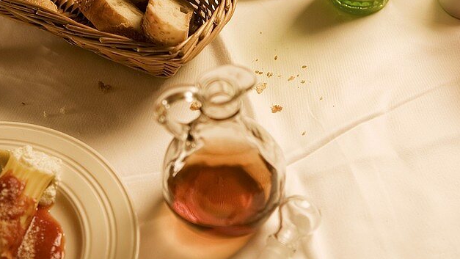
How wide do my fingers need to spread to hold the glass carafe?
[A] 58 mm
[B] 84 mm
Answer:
B
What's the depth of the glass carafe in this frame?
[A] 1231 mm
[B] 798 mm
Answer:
B
